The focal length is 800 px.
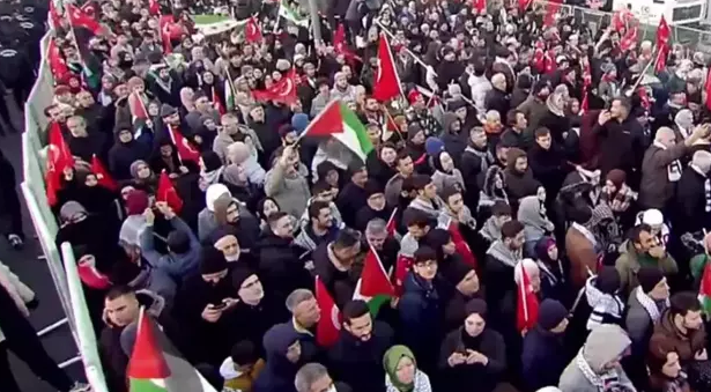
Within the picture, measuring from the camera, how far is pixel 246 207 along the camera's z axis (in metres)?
6.15

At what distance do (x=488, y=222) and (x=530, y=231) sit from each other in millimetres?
294

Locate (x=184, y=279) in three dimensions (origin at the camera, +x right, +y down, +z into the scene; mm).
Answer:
(-1036, 504, 4832)

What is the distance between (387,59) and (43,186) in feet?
11.7

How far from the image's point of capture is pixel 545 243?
5.05m

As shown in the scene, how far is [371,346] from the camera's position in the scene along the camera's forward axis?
4.05 meters

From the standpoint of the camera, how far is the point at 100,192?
21.1ft

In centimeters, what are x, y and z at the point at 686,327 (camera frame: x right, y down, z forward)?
(161, 64, 388)

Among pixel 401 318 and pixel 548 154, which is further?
pixel 548 154

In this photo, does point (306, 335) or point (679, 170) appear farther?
point (679, 170)

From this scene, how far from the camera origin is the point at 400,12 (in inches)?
632

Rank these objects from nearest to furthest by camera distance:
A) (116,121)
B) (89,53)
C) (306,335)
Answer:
(306,335) → (116,121) → (89,53)

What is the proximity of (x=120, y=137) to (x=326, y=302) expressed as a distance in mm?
3772

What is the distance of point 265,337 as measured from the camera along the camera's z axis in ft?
13.2

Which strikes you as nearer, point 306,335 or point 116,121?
point 306,335

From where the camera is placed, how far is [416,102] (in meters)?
8.55

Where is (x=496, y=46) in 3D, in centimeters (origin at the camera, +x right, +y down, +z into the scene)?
(208, -220, 1174)

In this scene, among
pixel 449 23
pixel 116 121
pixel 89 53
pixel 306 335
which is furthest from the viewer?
pixel 449 23

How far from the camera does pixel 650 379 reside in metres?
3.89

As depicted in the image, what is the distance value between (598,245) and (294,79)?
4791 mm

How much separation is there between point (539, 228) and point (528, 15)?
11118 millimetres

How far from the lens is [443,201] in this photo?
222 inches

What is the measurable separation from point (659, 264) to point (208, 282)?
264 cm
